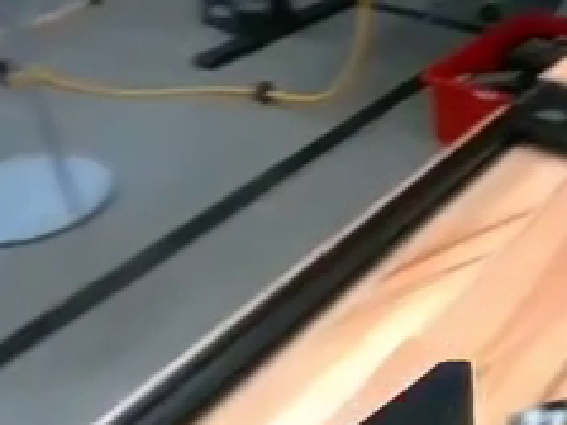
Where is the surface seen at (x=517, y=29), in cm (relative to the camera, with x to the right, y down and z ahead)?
(72.8, -58.2, 251.5)

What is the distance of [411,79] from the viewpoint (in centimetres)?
268.8

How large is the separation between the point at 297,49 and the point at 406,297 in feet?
8.473

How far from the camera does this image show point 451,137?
2.266 meters

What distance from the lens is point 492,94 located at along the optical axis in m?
2.154

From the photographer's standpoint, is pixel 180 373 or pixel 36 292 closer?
pixel 180 373

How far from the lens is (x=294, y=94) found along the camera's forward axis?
8.758ft

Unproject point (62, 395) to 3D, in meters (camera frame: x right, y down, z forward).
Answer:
(-0.399, 0.345, 1.659)

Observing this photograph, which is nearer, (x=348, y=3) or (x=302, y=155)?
(x=302, y=155)

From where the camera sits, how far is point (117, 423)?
41.6cm

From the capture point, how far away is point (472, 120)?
218.2cm

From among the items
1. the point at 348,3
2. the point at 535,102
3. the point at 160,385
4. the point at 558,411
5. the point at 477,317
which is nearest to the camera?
the point at 558,411

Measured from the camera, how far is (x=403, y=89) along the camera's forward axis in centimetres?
263.0

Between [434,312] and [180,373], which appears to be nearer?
[180,373]

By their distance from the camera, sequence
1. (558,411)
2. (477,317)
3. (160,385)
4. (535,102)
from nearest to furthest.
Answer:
(558,411), (160,385), (477,317), (535,102)

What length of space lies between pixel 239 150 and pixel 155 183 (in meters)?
0.251

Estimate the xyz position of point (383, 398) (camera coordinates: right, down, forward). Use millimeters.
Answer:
(52, 98, 428)

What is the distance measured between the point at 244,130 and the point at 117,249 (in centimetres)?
61.4

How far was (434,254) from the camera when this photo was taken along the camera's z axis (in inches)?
20.77

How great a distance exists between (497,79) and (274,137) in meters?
0.662

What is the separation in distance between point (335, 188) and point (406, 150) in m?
0.267

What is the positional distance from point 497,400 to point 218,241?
1.639 meters

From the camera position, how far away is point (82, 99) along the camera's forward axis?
2.790 metres
